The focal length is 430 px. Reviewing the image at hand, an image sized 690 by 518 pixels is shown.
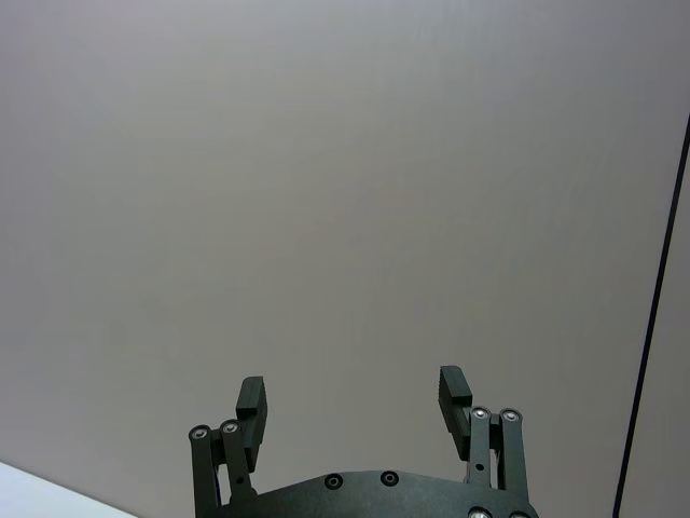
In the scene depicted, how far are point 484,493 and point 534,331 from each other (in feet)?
0.879

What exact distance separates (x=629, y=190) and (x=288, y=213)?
0.940 feet

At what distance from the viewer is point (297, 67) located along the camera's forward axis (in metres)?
0.405

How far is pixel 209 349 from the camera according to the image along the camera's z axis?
16.73 inches

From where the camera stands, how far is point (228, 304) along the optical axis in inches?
16.56

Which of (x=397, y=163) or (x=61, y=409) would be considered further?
(x=61, y=409)

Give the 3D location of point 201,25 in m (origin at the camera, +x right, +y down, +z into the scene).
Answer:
(-0.143, -0.239, 0.429)

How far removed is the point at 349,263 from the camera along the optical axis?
0.389 metres

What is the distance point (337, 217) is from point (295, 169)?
2.46 inches

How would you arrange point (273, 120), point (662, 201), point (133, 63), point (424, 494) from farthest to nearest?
point (133, 63)
point (273, 120)
point (662, 201)
point (424, 494)

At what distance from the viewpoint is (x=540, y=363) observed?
34.4cm

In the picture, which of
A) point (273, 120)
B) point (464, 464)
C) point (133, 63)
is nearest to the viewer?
point (464, 464)

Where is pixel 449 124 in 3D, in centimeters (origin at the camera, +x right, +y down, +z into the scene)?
(9.4, -11.8, 36.8)

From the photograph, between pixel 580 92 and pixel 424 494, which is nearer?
pixel 424 494

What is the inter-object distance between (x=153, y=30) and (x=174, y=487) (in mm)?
474

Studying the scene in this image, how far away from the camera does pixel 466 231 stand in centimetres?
36.3

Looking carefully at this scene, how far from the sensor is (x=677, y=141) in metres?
0.322

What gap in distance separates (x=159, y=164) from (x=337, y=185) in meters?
0.195

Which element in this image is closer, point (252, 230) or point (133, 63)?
point (252, 230)

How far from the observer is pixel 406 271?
1.231ft

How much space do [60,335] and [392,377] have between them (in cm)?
37.1

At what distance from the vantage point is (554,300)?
34.2 cm

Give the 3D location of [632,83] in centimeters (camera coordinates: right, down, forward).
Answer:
(22.9, -13.9, 33.1)
